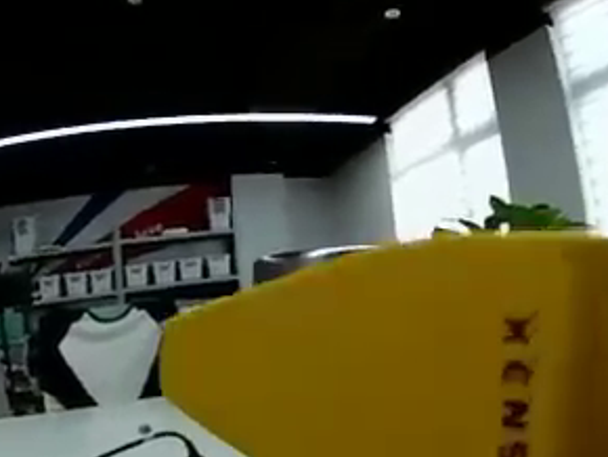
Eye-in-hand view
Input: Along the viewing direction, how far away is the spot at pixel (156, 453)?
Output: 2.0 feet
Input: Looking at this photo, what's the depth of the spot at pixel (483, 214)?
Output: 10.7 feet
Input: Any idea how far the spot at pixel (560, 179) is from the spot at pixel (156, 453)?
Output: 8.8 feet
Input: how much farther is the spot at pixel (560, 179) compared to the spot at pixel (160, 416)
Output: 5.1 feet
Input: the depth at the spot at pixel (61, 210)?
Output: 16.3 feet
